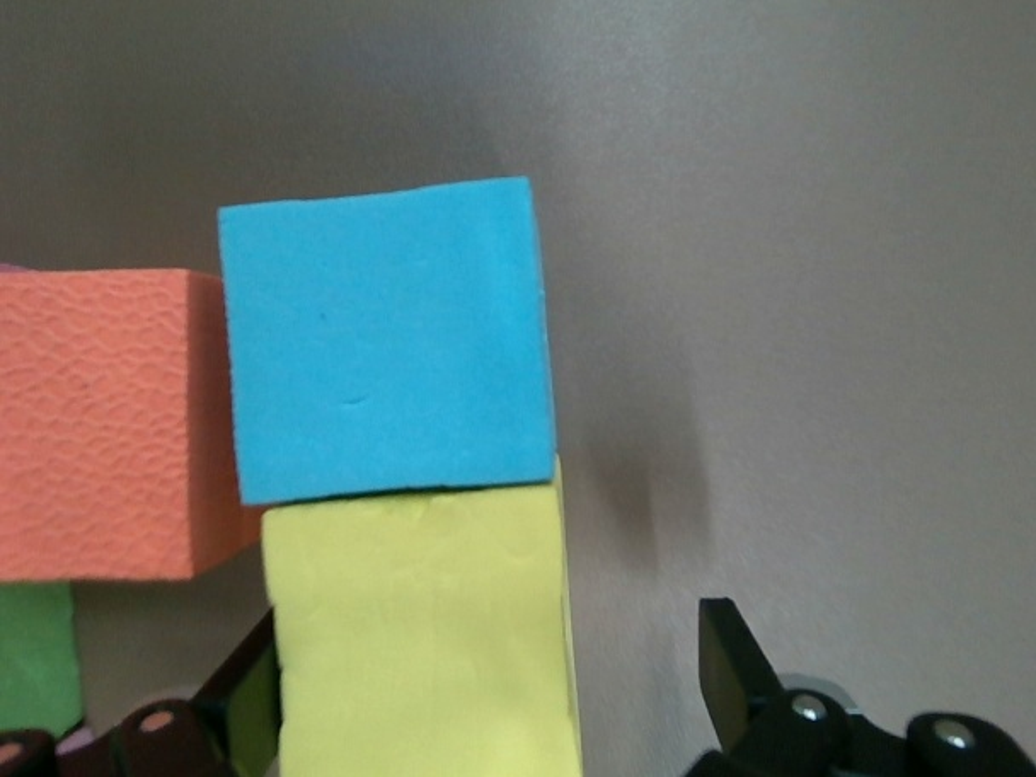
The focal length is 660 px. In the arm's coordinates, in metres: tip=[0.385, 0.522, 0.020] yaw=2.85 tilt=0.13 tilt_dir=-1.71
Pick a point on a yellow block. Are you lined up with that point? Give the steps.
Yellow block: pixel (418, 643)
Spot straight below the gripper: (506, 610)
Error right in the image ≈ -0.014 m
Error up in the image ≈ 0.007 m (measured in the arm's xy plane; from this camera angle, the point appears below the landing spot)
Image right, in the arm's axes = (cos(yaw), sin(yaw)) = (cos(2.85), sin(2.85)) = (-0.958, 0.287)
Image up, in the arm's axes = (-sin(yaw), cos(yaw)) = (-0.287, -0.958)
Move = error right * image right + error up * image up = -0.014 * (-0.958, 0.287) + 0.007 * (-0.287, -0.958) = (0.011, -0.011) m
New position = tip + move = (0.385, 0.522) + (0.011, -0.011) = (0.396, 0.511) m
Length of the move = sqrt(0.011^2 + (-0.011)^2) = 0.016 m
Lined up (within 0.02 m)? 0.016 < 0.02, so yes
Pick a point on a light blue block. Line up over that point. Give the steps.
Light blue block: pixel (389, 343)
Spot straight below the gripper: (506, 610)
Error right in the image ≈ -0.018 m
Error up in the image ≈ 0.064 m
Image right, in the arm's axes = (cos(yaw), sin(yaw)) = (cos(2.85), sin(2.85)) = (-0.958, 0.287)
Image up, in the arm's axes = (-sin(yaw), cos(yaw)) = (-0.287, -0.958)
Move = error right * image right + error up * image up = -0.018 * (-0.958, 0.287) + 0.064 * (-0.287, -0.958) = (-0.001, -0.066) m
New position = tip + move = (0.385, 0.522) + (-0.001, -0.066) = (0.384, 0.456) m
Length of the move = sqrt((-0.001)^2 + (-0.066)^2) = 0.066 m
Lined up before the move (within 0.02 m)? 0.066 >= 0.02, so no
